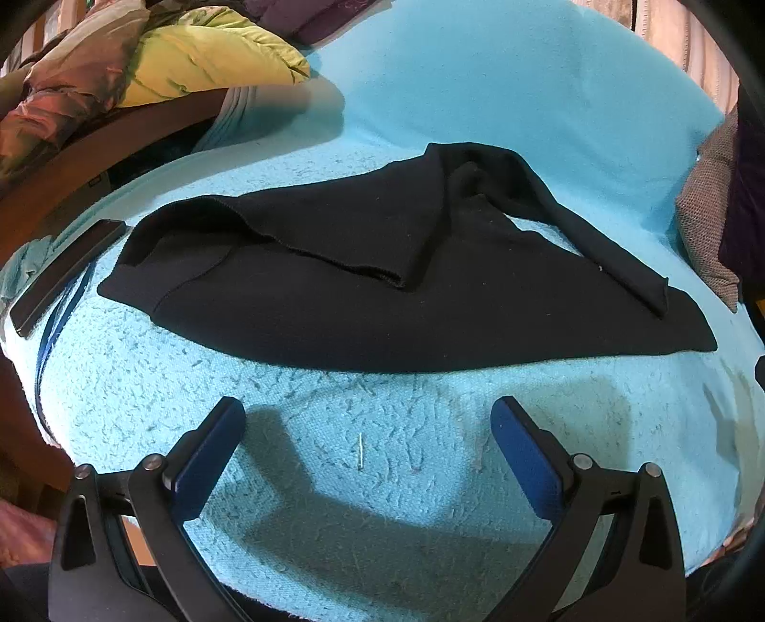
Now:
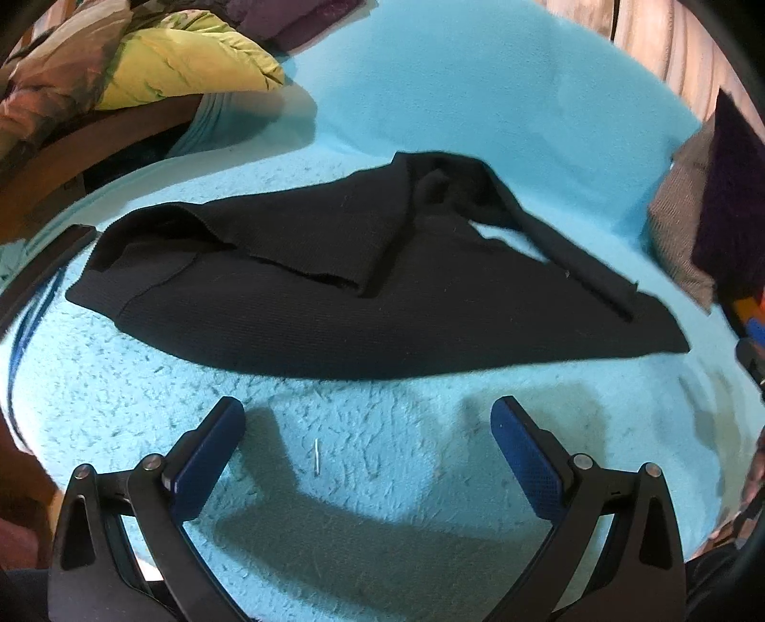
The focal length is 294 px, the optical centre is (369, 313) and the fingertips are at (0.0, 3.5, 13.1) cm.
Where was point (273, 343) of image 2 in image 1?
[316, 337]
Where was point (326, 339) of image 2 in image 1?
[370, 333]
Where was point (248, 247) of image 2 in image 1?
[286, 240]
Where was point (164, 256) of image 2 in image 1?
[199, 250]
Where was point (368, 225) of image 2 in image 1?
[406, 217]
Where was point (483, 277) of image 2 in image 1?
[520, 271]
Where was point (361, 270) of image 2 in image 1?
[402, 262]
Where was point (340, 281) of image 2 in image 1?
[382, 274]
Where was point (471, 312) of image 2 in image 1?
[510, 306]
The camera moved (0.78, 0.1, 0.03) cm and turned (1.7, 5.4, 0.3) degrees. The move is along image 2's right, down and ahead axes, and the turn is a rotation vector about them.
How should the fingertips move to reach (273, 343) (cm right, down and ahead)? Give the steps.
Same point in image 1: (316, 337)
Lens distortion: too large to triangulate
Depth by eye ≈ 13.6 cm
Right of the camera ≈ -4.6 cm
Down from the camera ≈ 1.5 cm
From the fingertips = (right, down, depth) - fingertips = (-4.6, 1.5, 13.6) - (0.0, 3.5, 13.1) = (-4.6, -2.0, 0.5) cm
Is that point where the fingertips would close? maybe
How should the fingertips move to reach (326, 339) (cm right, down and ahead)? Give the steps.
Same point in image 1: (370, 333)
Lens distortion: small
With the camera's turn undone = (370, 333) rotated by (-1.7, -5.4, -0.3) degrees = (342, 342)
Shift in x = 342 - 326 = 16 px
Pixels from centre = 342 - 369 = -27 px
Depth = (focal length × move right - pixels from centre × move ahead) / shift = (294 × 0.78 - (-27) × 0.03) / 16 = (229.32 - (-0.81)) / 16 = 230.13 / 16 = 14.4 cm
Right of the camera = (x - centre x) × depth / focal length = (326 - 369) × 14.4 / 294 = -2.1 cm
Down from the camera = (y - centre y) × depth / focal length = (339 - 313) × 14.4 / 294 = 1.3 cm
From the fingertips = (right, down, depth) - fingertips = (-2.1, 1.3, 14.4) - (0.0, 3.5, 13.1) = (-2.1, -2.2, 1.3) cm
Is that point where the fingertips would close? no
